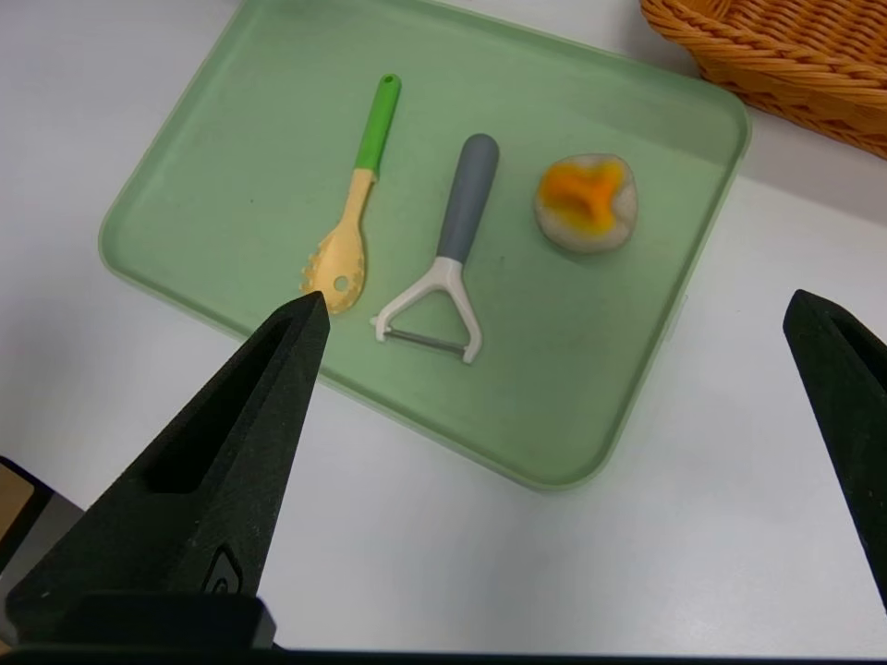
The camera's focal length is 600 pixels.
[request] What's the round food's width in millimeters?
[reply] roughly 59 mm
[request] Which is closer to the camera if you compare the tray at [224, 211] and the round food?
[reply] the round food
